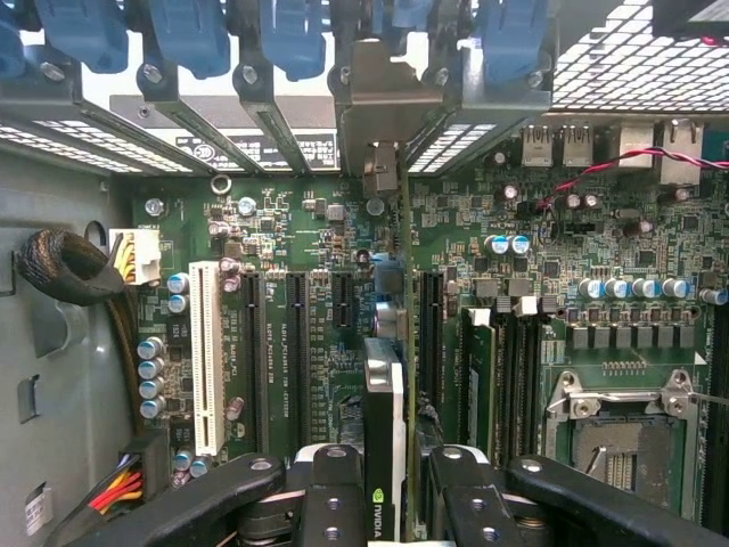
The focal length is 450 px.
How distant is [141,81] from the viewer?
0.09m

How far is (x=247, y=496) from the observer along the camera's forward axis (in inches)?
3.42

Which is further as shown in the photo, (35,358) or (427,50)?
(35,358)

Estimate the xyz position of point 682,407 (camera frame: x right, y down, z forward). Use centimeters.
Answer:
(15.4, 6.2, 21.4)

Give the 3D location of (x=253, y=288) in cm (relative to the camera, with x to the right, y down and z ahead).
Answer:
(-4.9, 0.5, 20.1)

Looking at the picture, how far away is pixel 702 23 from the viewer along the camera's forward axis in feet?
0.25

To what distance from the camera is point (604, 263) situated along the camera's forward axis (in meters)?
0.21

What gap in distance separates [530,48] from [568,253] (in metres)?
0.14

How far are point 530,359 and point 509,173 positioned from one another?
0.09 metres

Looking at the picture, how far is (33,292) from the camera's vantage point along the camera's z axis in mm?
150

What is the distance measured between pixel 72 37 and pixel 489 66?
8.0 centimetres

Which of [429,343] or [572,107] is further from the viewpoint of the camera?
[429,343]

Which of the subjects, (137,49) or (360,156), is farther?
(360,156)

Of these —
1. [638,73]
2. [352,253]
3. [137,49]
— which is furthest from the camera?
[352,253]

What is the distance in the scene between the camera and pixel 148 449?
191 millimetres

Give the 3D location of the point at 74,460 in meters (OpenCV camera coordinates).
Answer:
(-0.111, 0.070, 0.171)

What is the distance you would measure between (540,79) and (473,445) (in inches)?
6.34

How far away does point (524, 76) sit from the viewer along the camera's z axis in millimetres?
95

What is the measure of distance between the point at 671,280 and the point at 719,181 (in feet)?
0.17

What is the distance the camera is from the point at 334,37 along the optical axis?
93 mm

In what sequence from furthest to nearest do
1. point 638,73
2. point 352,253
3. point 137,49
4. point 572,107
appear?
point 352,253
point 572,107
point 638,73
point 137,49

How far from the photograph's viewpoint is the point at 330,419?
21.3 cm

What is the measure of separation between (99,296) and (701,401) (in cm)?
27.0
